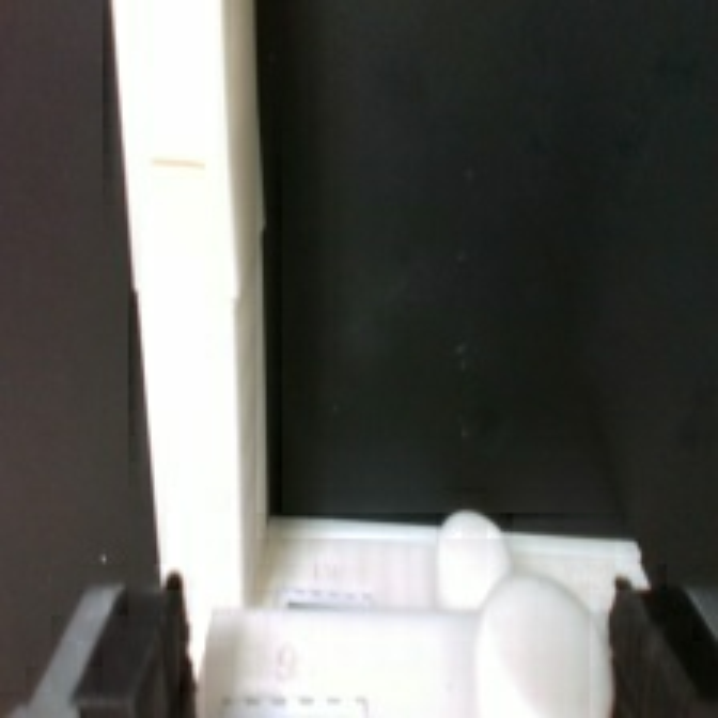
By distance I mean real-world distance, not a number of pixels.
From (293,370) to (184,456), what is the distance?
0.037m

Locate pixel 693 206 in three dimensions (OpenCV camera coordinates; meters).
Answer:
(0.086, -0.022, 0.132)

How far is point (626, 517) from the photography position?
15.6 centimetres

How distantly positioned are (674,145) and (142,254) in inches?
5.03

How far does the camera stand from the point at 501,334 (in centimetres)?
14.1

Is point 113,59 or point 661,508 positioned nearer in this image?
point 113,59

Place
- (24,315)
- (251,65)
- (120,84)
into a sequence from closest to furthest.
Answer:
(120,84) < (251,65) < (24,315)

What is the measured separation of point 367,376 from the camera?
14.5 centimetres

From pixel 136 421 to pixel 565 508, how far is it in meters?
0.129

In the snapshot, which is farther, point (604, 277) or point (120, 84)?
point (604, 277)

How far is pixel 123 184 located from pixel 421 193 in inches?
3.05

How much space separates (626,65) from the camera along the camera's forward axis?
124 millimetres

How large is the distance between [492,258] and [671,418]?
0.061 metres

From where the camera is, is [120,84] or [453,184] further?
[453,184]

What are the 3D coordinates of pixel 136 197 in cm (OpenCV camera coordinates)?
(-4.6, -1.8, 10.2)

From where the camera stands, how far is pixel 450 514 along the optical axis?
15.6 cm

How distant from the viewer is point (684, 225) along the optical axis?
0.439 ft

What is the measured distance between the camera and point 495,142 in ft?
0.422

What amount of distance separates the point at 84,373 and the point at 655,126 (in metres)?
0.158

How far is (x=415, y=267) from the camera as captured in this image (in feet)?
0.449

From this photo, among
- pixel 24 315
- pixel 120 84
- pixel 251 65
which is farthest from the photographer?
pixel 24 315

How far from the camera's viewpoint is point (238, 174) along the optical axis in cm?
10.9

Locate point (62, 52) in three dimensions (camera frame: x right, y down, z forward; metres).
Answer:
(-0.074, -0.041, 0.124)
